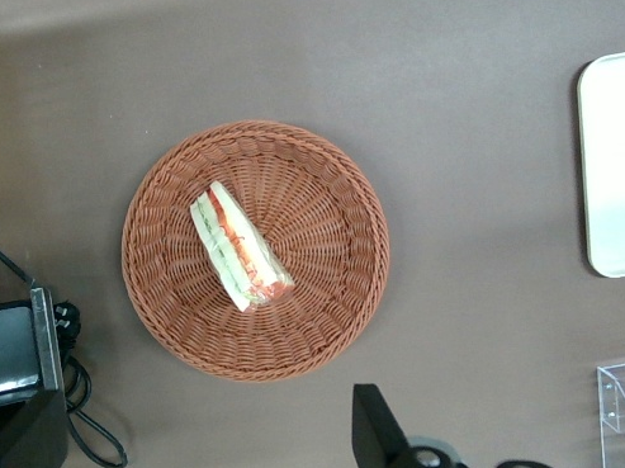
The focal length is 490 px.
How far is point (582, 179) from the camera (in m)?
0.588
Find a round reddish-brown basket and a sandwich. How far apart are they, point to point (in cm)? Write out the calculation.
Round reddish-brown basket: at (326, 297), depth: about 58.9 cm
Sandwich: at (238, 247), depth: about 49.3 cm
Offset in the image plane: about 11.6 cm
Depth offset = 58.9 - 49.3 = 9.6 cm
Total distance = sqrt(offset in the image plane^2 + depth offset^2) = sqrt(11.6^2 + 9.6^2) = 15.1 cm
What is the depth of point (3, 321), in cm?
53.5
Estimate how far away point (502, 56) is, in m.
0.562
